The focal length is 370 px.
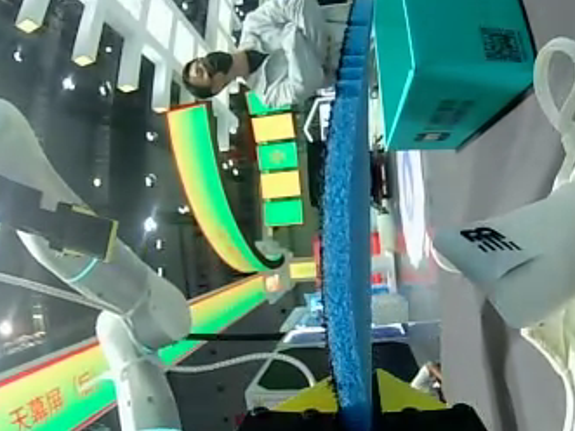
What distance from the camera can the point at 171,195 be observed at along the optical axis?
7549 mm

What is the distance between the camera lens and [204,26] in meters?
7.77

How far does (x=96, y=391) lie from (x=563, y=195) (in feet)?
19.79

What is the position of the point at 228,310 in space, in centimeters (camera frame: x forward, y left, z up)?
(783.8, 133.7, -202.8)

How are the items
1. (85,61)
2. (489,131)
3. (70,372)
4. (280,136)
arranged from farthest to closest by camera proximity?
(280,136) → (85,61) → (70,372) → (489,131)

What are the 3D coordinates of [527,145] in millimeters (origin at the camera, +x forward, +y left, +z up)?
(353, -270, 87)

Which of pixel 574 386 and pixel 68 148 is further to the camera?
pixel 68 148

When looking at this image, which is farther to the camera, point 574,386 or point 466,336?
point 466,336

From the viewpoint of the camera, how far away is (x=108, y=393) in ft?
15.84

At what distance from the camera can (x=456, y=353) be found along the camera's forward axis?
73.0 centimetres

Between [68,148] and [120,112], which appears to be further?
[120,112]

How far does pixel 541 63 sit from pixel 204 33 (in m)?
9.03

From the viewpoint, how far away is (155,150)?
704.4 centimetres

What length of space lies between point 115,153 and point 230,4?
15.282 ft

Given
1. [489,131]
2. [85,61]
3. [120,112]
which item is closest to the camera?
[489,131]

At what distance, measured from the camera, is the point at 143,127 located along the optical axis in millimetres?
6670

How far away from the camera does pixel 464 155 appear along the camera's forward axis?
0.60 meters

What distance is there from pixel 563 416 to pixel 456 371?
519mm

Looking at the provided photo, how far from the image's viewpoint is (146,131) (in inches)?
266.89

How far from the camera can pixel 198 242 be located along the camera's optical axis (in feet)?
26.10

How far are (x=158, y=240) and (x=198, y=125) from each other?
238.4 centimetres

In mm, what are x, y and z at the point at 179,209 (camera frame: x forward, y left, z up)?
(7744, 2336, 153)

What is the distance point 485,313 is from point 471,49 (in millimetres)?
429
